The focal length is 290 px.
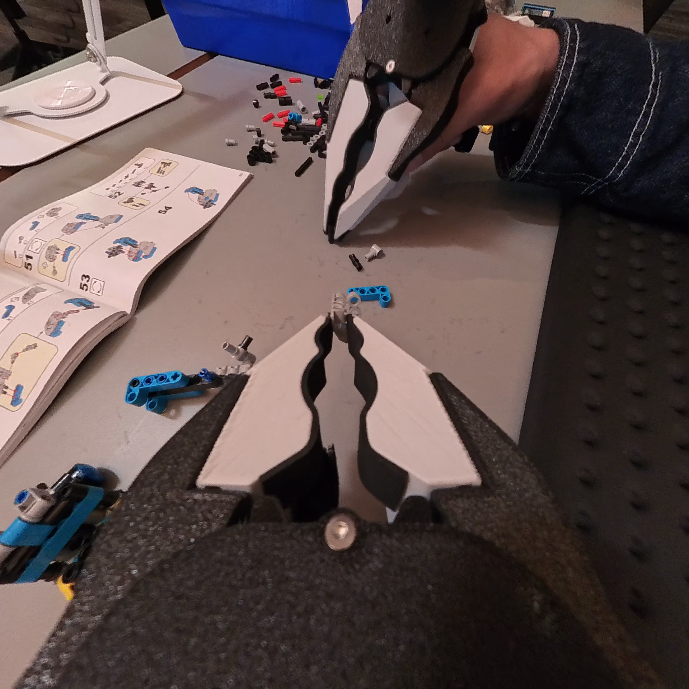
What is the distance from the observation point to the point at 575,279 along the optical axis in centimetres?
21.4

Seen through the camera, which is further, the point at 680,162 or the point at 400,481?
the point at 680,162

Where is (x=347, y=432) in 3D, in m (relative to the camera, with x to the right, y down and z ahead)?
(0.002, 0.054, 0.177)

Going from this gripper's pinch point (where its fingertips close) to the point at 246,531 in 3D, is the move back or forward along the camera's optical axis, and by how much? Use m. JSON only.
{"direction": "back", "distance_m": 0.101}

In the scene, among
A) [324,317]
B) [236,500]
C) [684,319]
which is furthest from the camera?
[684,319]

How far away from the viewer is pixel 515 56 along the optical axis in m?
0.199

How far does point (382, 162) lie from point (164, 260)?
0.615 feet

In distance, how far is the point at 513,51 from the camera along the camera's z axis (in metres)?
0.198

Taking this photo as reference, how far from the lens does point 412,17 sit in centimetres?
16.9

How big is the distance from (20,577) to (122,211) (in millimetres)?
259

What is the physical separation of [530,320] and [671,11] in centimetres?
475.9

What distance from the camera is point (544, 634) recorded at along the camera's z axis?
4.1 centimetres

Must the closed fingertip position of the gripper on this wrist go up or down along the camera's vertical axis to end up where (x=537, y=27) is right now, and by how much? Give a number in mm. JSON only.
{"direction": "up", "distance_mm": 213}

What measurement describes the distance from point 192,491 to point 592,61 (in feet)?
1.095

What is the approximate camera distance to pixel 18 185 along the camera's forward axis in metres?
0.279

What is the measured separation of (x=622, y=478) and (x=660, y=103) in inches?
9.93

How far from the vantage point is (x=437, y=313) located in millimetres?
219

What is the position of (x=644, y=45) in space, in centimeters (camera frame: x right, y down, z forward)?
(20.6, -20.5, 19.8)

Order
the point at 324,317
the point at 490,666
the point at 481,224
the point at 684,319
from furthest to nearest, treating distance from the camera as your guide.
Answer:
the point at 481,224 → the point at 684,319 → the point at 324,317 → the point at 490,666

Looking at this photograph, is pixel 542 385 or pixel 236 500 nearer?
pixel 236 500

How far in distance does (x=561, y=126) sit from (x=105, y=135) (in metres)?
0.447

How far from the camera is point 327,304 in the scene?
0.221 metres

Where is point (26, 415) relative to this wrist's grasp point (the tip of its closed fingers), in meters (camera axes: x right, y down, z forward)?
(-0.187, 0.056, 0.017)

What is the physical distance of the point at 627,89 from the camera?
202mm

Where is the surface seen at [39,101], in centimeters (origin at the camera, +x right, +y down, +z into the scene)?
(-35.0, -27.9, 33.2)

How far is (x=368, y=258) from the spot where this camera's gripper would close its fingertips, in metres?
0.105

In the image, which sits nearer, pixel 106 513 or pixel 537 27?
pixel 106 513
